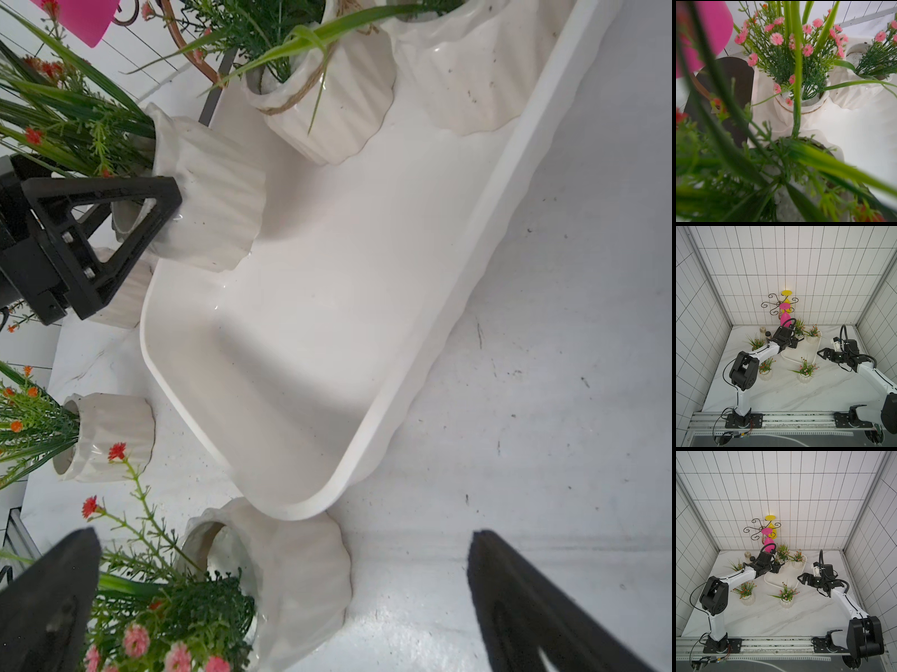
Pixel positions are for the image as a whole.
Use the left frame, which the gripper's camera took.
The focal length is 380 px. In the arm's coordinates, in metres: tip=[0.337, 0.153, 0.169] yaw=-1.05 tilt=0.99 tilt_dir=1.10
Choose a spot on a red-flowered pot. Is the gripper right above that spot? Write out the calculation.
Red-flowered pot: pixel (219, 220)
Spot straight below the gripper: (464, 507)
Error right in the picture ≈ -0.104 m
Error up in the picture ≈ 0.164 m
Picture right, in the arm's axes = (cos(yaw), sin(yaw)) = (cos(-1.05), sin(-1.05)) = (0.498, -0.867)
Picture up, in the arm's axes = (-sin(yaw), cos(yaw)) = (0.867, 0.498)
Move = error right * picture right + error up * picture up = -0.104 * (0.498, -0.867) + 0.164 * (0.867, 0.498) = (0.090, 0.172) m
Target = tip + move = (0.337, 0.153) + (0.090, 0.172) = (0.427, 0.325) m
Length of the move = sqrt(0.090^2 + 0.172^2) = 0.194 m
Lined up (within 0.02 m)? 0.194 >= 0.02, so no
